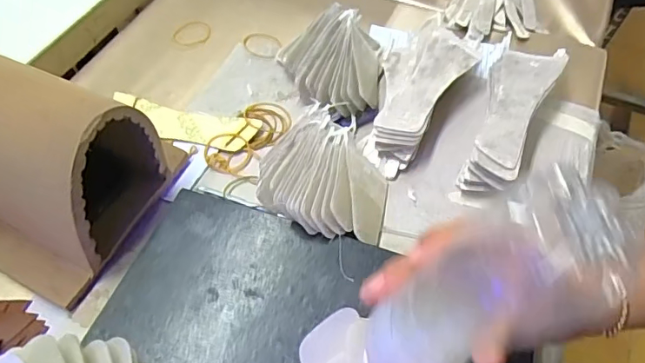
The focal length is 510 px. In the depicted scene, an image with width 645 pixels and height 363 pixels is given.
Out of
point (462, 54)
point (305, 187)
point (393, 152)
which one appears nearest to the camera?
point (305, 187)

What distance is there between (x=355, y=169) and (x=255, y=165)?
0.099 meters

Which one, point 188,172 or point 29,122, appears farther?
point 188,172

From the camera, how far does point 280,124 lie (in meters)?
0.506

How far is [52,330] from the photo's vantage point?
38.5 centimetres

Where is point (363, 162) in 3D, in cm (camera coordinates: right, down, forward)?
(3.7, -1.7, 44.9)

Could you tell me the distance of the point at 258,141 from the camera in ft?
1.605

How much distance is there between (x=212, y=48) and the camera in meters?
0.583

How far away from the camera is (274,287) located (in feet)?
1.263

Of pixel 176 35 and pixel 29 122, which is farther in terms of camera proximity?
pixel 176 35

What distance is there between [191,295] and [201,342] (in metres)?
0.037

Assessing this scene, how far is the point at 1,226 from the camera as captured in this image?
0.416 meters

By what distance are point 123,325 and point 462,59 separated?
39.2 centimetres

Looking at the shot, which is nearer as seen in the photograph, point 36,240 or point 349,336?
point 349,336

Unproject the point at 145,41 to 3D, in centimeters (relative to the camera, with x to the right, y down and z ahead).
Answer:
(-20.2, -16.0, 57.6)

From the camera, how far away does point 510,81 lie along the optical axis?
0.485m

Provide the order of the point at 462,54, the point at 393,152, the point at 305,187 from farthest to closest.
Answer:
the point at 462,54, the point at 393,152, the point at 305,187

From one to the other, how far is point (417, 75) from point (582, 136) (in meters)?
0.173

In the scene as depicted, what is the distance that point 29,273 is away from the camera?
0.405 metres

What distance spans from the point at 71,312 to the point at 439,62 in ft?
1.308

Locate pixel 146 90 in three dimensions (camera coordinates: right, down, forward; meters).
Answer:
(-0.185, -0.096, 0.532)

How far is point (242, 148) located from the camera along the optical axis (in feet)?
1.590

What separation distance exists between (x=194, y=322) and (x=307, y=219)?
11.4cm
